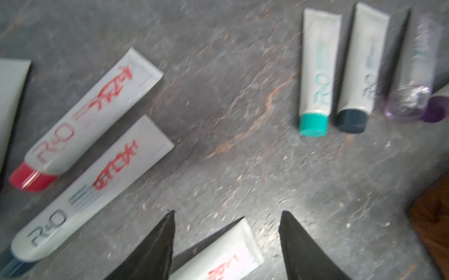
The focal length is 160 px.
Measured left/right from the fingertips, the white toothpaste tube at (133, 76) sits 10.1 centimetres left.
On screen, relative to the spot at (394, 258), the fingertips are higher.
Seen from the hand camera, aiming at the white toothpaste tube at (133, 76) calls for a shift up.
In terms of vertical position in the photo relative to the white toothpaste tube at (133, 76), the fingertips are further down.
